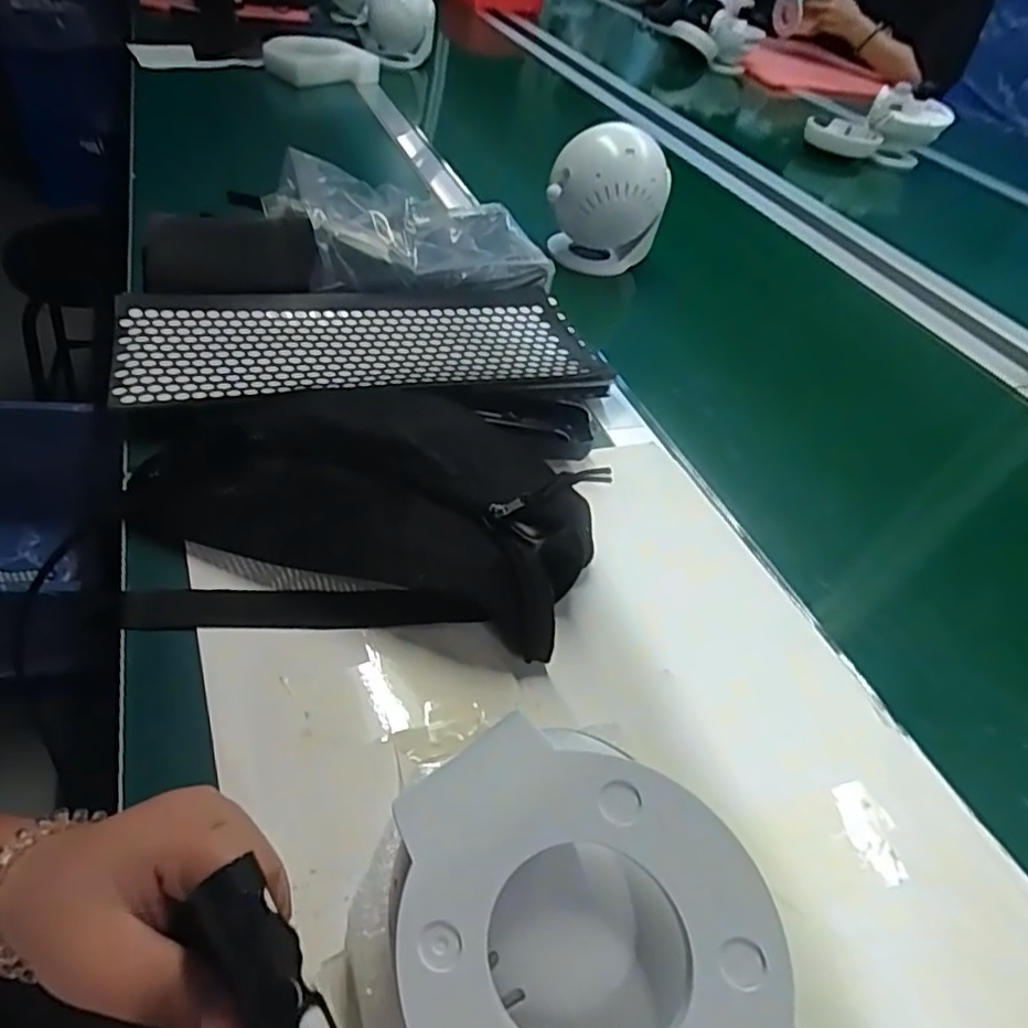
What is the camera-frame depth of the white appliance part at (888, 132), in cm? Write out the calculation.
Edges: (810, 116), (933, 142)
Actual span across the view ~ 19.1 cm
Span in the image = sqrt((933 - 810)**2 + (142 - 116)**2) = 126 px
Focal length ~ 680 px
Distance from the camera = focal length * actual span / span in the image = 680 * 19.1 / 126 = 103.1 cm
